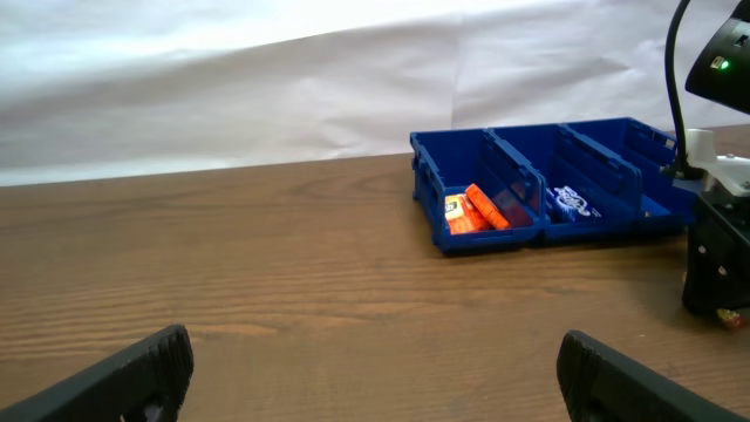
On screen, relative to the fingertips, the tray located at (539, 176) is higher.
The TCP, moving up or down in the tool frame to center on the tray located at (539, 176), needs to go 5.7 cm down.
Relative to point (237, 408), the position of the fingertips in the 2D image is higher.
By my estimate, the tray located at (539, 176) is 36.1 cm from the camera.
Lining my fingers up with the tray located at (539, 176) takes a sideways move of 14.7 cm to the right.
